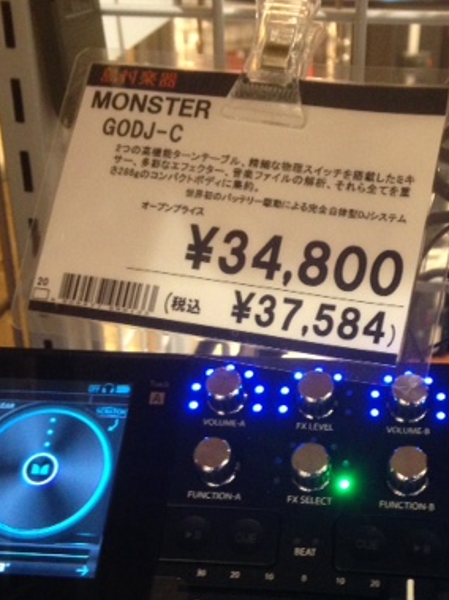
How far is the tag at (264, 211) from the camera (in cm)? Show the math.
Endpoints: (56, 173), (424, 231)
Actual size ≈ 10.0 cm
Apparent size = √((424 - 56)² + (231 - 173)²) = 373 px
Focal length ≈ 960 px
Depth = focal length · actual size / apparent size = 960 · 10.0 / 373 = 25.7 cm
